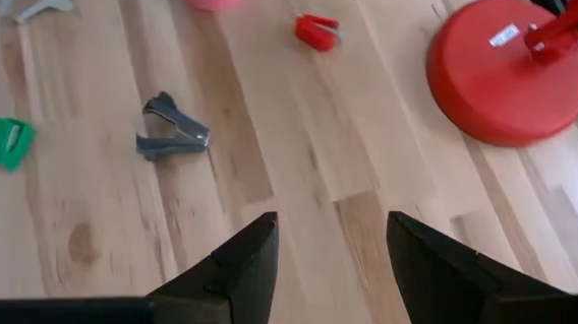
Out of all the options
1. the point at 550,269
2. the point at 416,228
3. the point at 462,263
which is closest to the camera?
the point at 462,263

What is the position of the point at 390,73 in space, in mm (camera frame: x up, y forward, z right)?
(84, 311, 97)

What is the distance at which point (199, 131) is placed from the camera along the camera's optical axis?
0.276 m

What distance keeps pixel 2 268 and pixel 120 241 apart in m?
0.086

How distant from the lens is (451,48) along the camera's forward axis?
29.0 cm

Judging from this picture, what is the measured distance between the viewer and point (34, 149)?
0.282m

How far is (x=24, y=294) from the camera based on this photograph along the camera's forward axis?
0.825ft

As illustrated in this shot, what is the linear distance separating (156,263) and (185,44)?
19.7 centimetres

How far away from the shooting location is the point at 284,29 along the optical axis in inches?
12.66

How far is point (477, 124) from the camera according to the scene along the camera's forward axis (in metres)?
0.281

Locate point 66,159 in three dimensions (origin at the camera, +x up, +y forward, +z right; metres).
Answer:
(0.002, 0.281, -0.184)

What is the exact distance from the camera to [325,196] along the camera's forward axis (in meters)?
0.277

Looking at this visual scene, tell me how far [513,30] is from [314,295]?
0.977 ft

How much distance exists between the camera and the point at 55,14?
319 mm

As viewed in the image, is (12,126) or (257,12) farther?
(257,12)

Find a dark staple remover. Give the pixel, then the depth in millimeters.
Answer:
(192, 135), 274 millimeters

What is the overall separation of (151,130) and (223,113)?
0.207ft

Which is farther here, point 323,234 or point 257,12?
point 257,12
